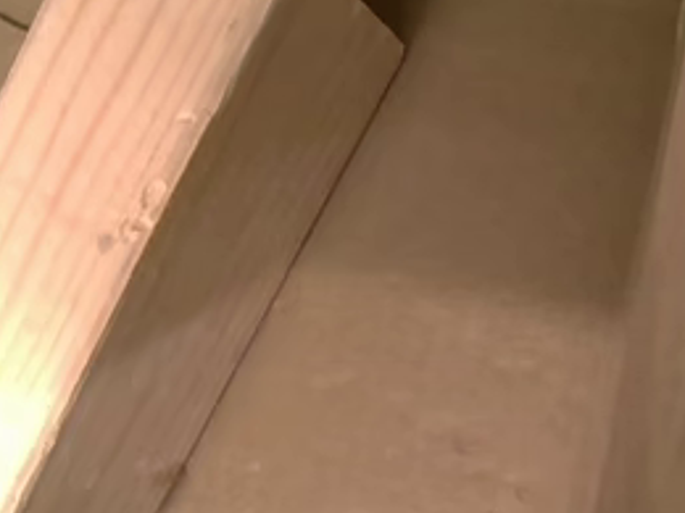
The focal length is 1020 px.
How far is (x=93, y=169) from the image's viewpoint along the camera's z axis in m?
0.18

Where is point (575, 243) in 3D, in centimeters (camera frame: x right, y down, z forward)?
(4.6, -0.3, 20.2)

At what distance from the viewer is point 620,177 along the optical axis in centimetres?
20.0

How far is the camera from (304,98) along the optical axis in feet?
0.63

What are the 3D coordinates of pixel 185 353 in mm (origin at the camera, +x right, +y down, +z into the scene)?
(-30, 19, 204)

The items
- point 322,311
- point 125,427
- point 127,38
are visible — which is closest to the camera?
point 127,38

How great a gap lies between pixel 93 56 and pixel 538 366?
0.322 ft

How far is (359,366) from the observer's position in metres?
0.22

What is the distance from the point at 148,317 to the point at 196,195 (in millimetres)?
23

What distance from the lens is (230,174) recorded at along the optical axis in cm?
18.4

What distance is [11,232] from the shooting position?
180 mm

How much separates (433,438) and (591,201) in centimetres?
5.8

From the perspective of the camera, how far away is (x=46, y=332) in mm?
178

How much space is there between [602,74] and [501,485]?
0.08 metres

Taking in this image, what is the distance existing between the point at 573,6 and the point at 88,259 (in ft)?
0.34

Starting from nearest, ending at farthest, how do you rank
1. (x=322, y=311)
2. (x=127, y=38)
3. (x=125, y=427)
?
(x=127, y=38) → (x=125, y=427) → (x=322, y=311)

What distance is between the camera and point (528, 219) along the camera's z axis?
20.6 centimetres

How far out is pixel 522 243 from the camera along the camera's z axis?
8.12 inches

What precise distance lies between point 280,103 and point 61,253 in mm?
44

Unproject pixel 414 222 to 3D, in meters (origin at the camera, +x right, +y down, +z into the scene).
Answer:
(0.015, -0.007, 0.215)

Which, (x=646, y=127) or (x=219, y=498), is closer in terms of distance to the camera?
(x=646, y=127)

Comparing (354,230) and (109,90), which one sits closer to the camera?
(109,90)
